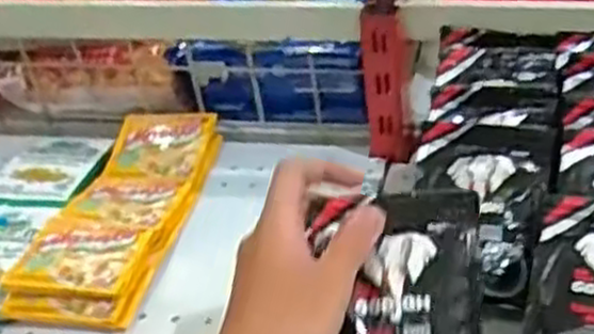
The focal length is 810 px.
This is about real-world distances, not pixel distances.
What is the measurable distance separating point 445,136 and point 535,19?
0.472ft

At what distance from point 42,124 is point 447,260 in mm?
558

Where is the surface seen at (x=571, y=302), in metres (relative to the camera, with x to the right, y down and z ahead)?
(0.160, 0.079, 0.459)

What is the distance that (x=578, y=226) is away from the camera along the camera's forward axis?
49.0 centimetres

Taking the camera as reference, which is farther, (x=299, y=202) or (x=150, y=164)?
(x=150, y=164)

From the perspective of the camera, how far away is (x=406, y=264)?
0.42 m

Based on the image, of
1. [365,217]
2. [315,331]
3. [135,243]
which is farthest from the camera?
[135,243]

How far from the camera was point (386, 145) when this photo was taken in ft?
2.31

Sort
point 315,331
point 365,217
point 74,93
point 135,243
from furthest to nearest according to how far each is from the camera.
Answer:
point 74,93 → point 135,243 → point 365,217 → point 315,331

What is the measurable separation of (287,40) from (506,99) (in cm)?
21.0

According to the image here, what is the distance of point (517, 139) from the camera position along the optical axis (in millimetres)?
552

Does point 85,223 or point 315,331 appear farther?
point 85,223

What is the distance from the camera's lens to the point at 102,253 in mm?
603

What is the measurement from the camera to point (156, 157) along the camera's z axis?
28.96 inches

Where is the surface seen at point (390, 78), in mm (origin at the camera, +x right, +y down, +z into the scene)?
(78, -73, 669)

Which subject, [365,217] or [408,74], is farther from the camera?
[408,74]

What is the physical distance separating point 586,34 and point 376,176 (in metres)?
0.21

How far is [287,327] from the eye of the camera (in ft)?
1.24

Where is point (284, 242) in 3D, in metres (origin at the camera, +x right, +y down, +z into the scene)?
(-0.006, 0.037, 0.397)

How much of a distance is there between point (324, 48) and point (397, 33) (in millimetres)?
77

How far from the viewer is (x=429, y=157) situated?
0.56 metres

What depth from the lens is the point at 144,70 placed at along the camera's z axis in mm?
768

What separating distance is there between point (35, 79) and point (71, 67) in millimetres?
46
